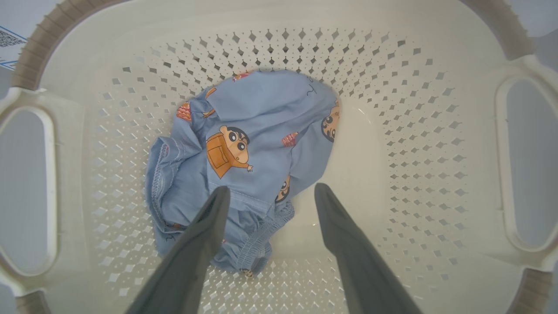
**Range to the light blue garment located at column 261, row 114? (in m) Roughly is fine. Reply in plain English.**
Measured from the camera, the light blue garment located at column 261, row 114 is 0.20m away.

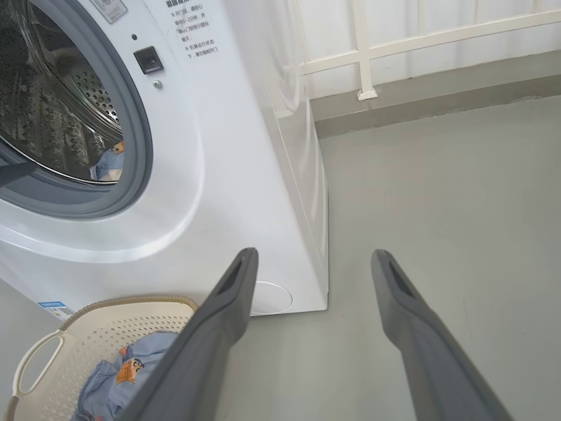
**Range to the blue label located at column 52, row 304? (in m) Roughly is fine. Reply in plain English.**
Measured from the camera, the blue label located at column 52, row 304 is 0.59m away.

